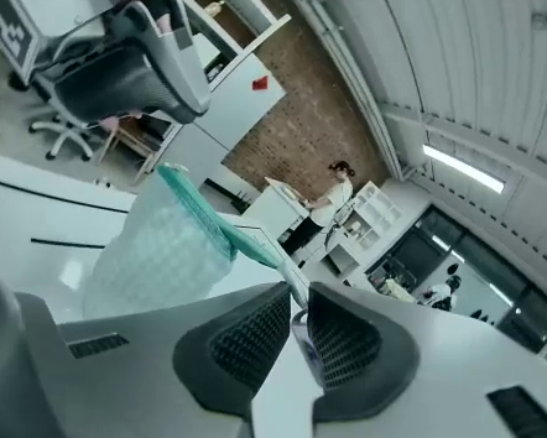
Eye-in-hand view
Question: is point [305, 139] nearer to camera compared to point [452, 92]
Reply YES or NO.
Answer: NO

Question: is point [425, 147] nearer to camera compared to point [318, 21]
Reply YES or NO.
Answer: NO

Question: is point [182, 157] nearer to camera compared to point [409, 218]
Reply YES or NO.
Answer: YES

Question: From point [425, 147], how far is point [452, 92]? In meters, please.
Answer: 0.82 m

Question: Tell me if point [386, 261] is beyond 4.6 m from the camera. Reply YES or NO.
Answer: NO

